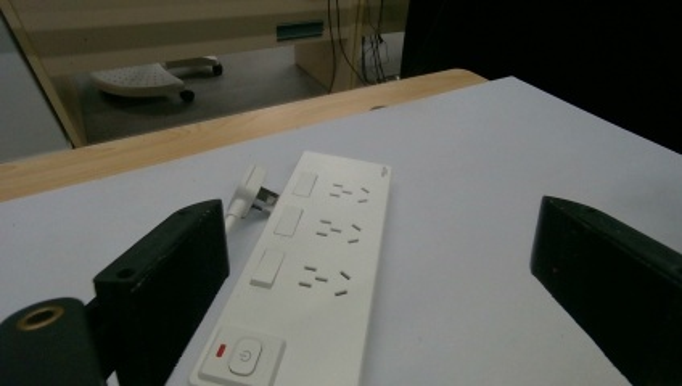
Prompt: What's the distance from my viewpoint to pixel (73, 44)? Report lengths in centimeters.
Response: ~104.9 centimeters

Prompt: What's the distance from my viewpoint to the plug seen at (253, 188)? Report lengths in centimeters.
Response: ~27.3 centimeters

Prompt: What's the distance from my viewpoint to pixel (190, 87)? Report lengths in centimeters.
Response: ~173.8 centimeters

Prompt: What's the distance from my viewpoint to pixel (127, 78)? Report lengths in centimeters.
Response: ~155.1 centimeters

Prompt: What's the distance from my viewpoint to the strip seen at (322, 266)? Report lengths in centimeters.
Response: ~23.2 centimeters

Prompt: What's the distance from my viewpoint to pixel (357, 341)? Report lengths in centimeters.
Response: ~19.6 centimeters

